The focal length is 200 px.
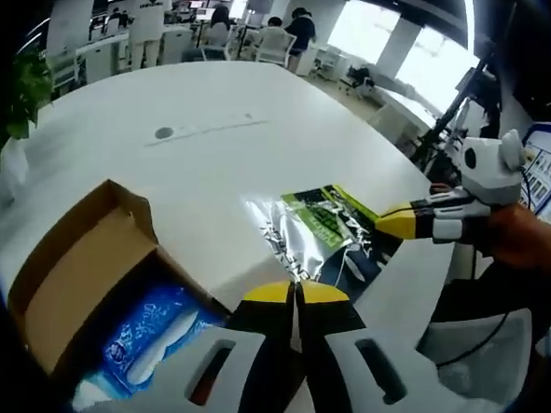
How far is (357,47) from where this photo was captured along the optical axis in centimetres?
346.4

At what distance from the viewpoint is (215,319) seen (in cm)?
14.3

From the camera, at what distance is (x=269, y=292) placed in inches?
3.67

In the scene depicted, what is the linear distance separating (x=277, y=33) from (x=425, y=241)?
3125mm

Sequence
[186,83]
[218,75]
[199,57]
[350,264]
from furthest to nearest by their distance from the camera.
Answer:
1. [199,57]
2. [218,75]
3. [186,83]
4. [350,264]

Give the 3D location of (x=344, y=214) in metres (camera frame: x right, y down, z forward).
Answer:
(0.071, 0.009, 0.197)

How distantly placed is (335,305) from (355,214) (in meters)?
0.141

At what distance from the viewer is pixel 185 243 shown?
0.234 meters

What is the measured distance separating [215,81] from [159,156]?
419 millimetres

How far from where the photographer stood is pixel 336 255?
15.9cm

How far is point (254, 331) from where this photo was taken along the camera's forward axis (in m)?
0.063

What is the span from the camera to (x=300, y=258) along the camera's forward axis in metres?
0.151

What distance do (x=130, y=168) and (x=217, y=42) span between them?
2.706 m

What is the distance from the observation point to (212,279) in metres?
0.217

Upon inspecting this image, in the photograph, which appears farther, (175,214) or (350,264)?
(175,214)

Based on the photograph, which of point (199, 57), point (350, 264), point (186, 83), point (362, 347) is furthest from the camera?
point (199, 57)

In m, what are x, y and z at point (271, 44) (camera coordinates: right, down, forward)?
(-0.107, -2.365, 2.186)

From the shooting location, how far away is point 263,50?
7.411 ft

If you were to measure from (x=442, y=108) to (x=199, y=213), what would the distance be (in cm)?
513.2

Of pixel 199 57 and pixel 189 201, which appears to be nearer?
pixel 189 201

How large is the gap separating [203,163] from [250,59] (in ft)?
10.045

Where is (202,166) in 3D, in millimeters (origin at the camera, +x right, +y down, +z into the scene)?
(-125, -67, 318)

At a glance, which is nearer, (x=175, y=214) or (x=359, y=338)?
(x=359, y=338)
